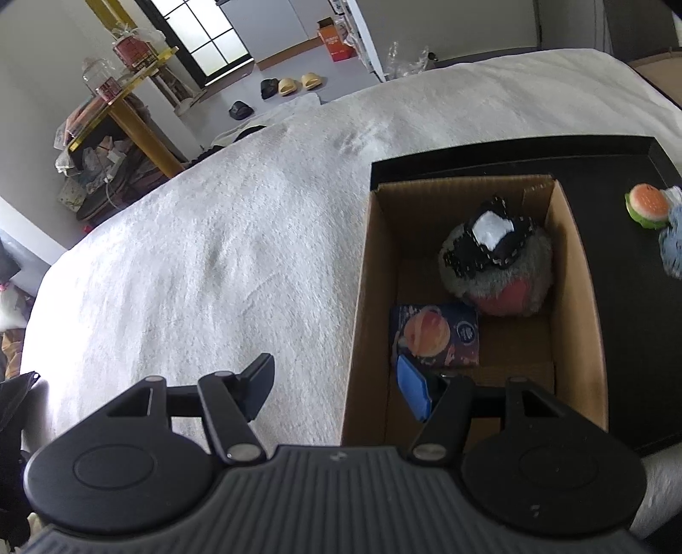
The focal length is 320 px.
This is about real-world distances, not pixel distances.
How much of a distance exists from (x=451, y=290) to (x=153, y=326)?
426 millimetres

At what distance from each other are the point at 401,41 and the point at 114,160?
4.494 feet

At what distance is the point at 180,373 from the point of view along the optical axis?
362 mm

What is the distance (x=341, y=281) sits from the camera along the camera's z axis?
1.094 ft

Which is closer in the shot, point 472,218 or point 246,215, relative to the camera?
point 472,218

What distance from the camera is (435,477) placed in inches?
2.01

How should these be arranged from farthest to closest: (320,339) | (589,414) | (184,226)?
(184,226) > (320,339) > (589,414)

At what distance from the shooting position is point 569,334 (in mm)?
177

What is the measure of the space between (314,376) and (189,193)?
1.565 ft

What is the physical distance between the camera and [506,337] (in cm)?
23.1

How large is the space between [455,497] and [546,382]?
0.213 m

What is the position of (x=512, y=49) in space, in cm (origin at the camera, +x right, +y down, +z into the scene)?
(89.0, -118.3, 107.9)

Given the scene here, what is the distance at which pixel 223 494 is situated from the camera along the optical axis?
0.046 metres

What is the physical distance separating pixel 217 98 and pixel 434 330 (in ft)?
8.790

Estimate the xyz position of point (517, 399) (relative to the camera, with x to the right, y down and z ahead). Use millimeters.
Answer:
(51, 33, 75)

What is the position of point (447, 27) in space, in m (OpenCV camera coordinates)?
(0.504, -1.164, 1.023)

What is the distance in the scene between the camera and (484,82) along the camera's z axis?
0.427 meters

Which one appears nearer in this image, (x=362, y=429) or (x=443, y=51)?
(x=362, y=429)

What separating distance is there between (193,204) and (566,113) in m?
0.666

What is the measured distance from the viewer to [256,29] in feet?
5.818

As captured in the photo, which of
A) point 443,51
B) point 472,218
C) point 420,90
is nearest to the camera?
point 472,218

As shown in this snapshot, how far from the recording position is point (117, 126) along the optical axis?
1.079 metres

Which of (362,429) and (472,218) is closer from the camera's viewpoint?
(362,429)
